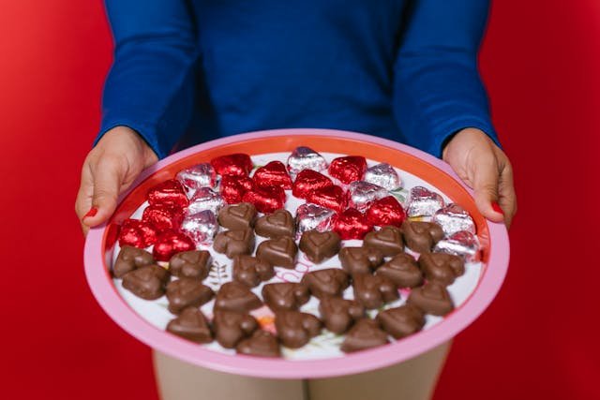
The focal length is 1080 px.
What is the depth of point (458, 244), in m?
0.794
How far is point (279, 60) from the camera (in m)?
0.979
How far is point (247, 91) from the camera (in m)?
0.998
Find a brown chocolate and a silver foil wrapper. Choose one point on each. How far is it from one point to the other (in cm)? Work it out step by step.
Brown chocolate: pixel (401, 271), depth ≈ 76.6 cm
Silver foil wrapper: pixel (454, 219), depth ≈ 82.4 cm
Difference in the image plane ≈ 5.8 cm
Depth difference = 82.4 − 76.6 = 5.8 cm
Straight-line distance = √(difference in the image plane² + depth difference²) = √(5.8² + 5.8²) = 8.2 cm
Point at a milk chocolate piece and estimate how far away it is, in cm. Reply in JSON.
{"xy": [364, 336], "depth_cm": 71.0}
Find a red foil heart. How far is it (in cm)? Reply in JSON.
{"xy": [352, 224], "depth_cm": 82.3}
